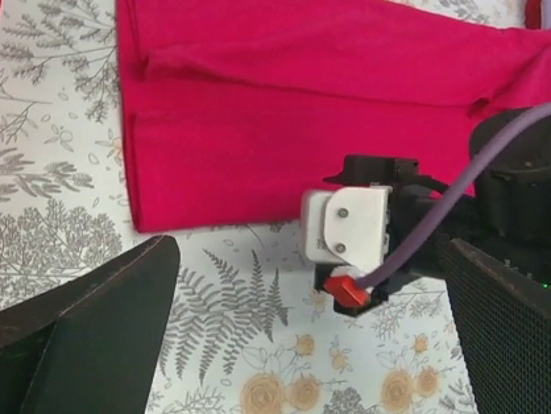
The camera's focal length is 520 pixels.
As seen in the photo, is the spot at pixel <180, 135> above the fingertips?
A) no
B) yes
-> B
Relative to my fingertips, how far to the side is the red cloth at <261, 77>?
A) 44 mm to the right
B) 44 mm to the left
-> B
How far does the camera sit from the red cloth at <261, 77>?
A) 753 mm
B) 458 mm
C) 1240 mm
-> B
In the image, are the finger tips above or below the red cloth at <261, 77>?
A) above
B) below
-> B
